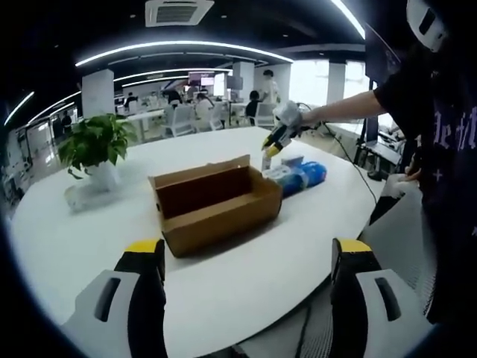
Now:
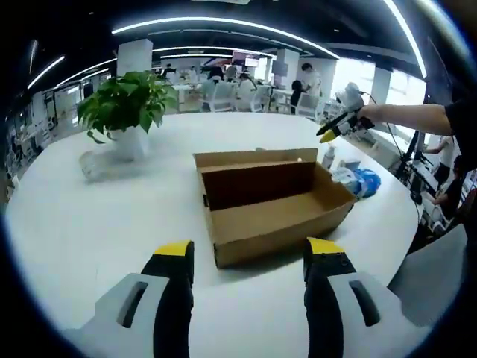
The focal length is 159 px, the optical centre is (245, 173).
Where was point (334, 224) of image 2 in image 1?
[271, 211]
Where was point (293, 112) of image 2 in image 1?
[252, 123]
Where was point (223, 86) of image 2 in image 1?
[183, 109]
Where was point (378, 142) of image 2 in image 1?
[339, 133]
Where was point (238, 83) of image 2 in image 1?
[197, 104]
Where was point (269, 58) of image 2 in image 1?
[226, 73]
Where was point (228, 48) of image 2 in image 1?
[185, 68]
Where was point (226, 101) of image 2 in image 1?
[187, 124]
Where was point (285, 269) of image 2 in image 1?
[228, 253]
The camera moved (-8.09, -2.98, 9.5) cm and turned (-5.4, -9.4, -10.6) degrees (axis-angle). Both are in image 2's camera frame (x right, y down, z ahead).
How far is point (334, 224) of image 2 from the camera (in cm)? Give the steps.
Same point in image 1: (271, 211)
Lens distortion: too large to triangulate
Depth by eye ≈ 28.6 cm
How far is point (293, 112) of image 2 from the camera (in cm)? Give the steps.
Same point in image 1: (252, 123)
Lens distortion: too large to triangulate
Depth by eye ≈ 303.1 cm
